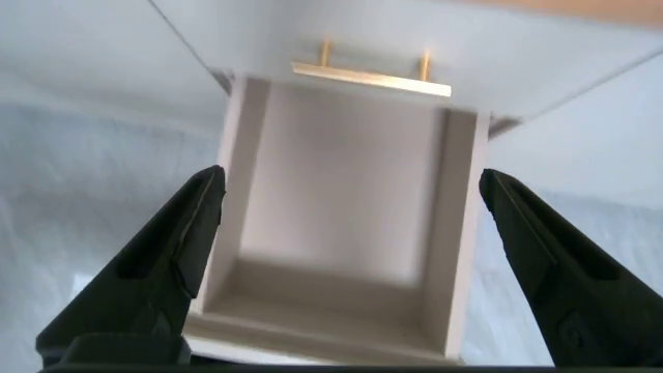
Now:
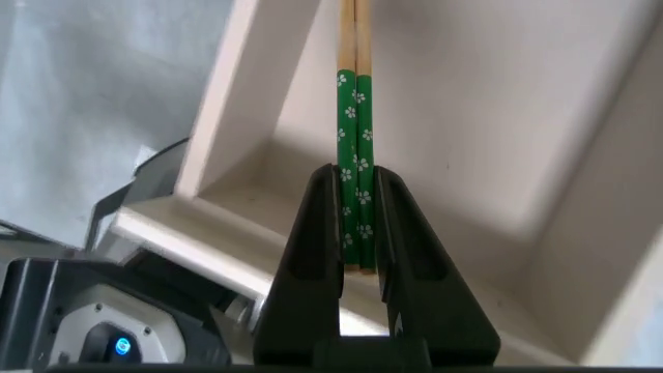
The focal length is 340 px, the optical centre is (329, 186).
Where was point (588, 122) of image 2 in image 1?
[428, 208]
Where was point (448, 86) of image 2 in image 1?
[344, 202]
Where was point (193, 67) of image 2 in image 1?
[151, 204]
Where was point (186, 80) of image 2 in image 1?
[147, 215]
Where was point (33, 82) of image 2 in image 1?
out of view
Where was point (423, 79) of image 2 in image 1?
[328, 201]
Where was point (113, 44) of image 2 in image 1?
[75, 196]
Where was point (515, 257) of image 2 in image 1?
[412, 300]
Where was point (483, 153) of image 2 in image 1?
[375, 239]
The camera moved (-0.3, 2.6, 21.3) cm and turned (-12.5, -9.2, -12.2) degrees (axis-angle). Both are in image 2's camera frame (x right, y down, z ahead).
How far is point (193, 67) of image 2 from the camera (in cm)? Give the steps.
Match in image 1: (151, 204)
Lens distortion: small
Without the rotation = (151, 204) rotated by (12.5, 9.2, 12.2) degrees = (220, 100)
Parallax in y = 100 - 67 = 33 px
Pixels from centre = 100 - 186 = -86 px
Depth = (focal length · move down - pixels from centre · move ahead) / parallax = (340 · 2.6 - (-86) · 21.3) / 33 = (884 - (-1831.8)) / 33 = 2715.8 / 33 = 82.3 cm
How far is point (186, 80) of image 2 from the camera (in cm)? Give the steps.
Match in image 1: (147, 215)
Lens distortion: small
Without the rotation = (147, 215) rotated by (12.5, 9.2, 12.2) degrees = (215, 110)
Parallax in y = 110 - 80 = 30 px
Pixels from centre = 110 - 186 = -76 px
Depth = (focal length · move down - pixels from centre · move ahead) / parallax = (340 · 2.6 - (-76) · 21.3) / 30 = (884 - (-1618.8)) / 30 = 2502.8 / 30 = 83.4 cm
